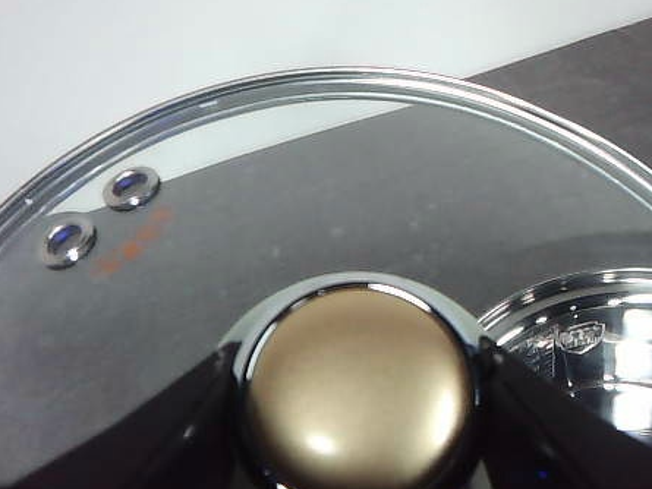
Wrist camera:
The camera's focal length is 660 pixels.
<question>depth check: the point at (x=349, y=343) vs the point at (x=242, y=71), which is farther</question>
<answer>The point at (x=242, y=71).</answer>
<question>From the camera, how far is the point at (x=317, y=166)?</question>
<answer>28.4 inches.</answer>
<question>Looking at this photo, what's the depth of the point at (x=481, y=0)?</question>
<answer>29.7 inches.</answer>
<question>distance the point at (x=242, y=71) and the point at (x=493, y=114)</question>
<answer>21.9 inches.</answer>
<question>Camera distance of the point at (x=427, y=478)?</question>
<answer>4.0 inches.</answer>
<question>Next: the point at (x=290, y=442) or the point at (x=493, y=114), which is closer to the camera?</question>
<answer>The point at (x=290, y=442).</answer>
